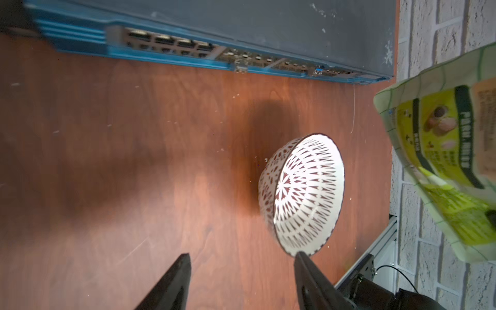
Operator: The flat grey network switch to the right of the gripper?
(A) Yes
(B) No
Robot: (B)
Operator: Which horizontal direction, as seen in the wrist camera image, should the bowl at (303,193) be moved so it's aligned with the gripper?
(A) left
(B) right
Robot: (A)
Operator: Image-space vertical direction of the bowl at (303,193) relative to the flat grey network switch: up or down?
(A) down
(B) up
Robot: (A)
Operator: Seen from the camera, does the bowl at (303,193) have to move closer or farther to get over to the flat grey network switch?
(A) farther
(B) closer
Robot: (B)
